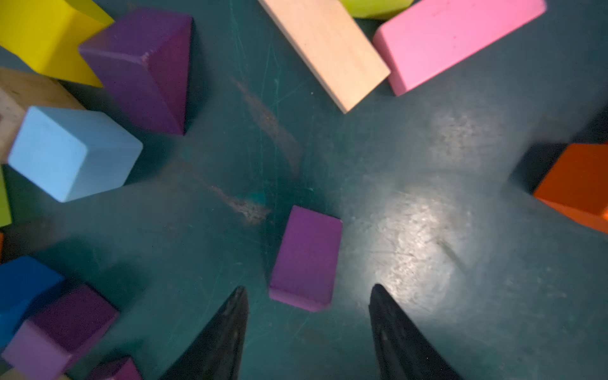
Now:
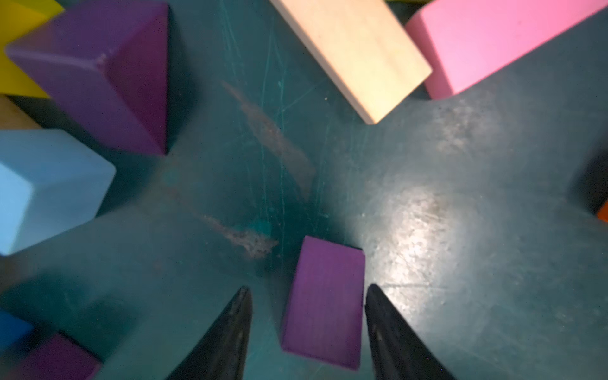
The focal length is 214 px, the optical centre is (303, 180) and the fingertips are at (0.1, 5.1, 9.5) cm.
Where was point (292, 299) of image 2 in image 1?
[279, 257]
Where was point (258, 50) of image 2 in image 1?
[260, 53]
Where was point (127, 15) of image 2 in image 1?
[162, 25]
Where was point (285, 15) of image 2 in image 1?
[281, 28]
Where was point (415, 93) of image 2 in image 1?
[381, 90]
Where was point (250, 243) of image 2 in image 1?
[248, 210]
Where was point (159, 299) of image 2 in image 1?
[171, 258]
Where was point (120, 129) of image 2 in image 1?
[150, 112]
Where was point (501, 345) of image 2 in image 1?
[459, 309]
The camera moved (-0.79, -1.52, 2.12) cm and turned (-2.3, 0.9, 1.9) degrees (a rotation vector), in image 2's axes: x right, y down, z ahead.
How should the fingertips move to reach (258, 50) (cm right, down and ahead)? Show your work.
Same point in image 1: (260, 53)
Lens distortion: small
With the camera's turn undone = (260, 53) rotated by (2.3, -0.9, -1.9) degrees = (251, 42)
Parallax in y = 42 - 50 = -8 px, too small to triangulate
Depth ~ 8.6 cm
Right of the camera ~ -1.8 cm
Down from the camera ~ -4.9 cm
From the fingertips = (right, down, depth) - fingertips = (-1.8, -4.9, 8.6) - (0.1, 5.1, 9.5) = (-1.9, -10.0, -0.9) cm
If I closed now, would that point be between the fingertips? no
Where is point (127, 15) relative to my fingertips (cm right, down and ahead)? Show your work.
Same point in image 1: (162, 25)
Lens distortion: small
With the camera's turn undone = (162, 25) rotated by (2.3, -0.9, -1.9) degrees = (147, 15)
Parallax in x = 147 - 127 = 20 px
Pixels from centre = 147 - 303 = -156 px
Depth = (focal length * move right - pixels from centre * move ahead) / parallax = (214 * (-0.79) - (-156) * 2.12) / 20 = (-169.06 - (-330.72)) / 20 = 161.66 / 20 = 8.1 cm
Right of the camera ~ -6.7 cm
Down from the camera ~ -5.8 cm
From the fingertips = (right, down, depth) - fingertips = (-6.7, -5.8, 8.1) - (0.1, 5.1, 9.5) = (-6.8, -10.9, -1.4) cm
If I closed now, would that point be between the fingertips? no
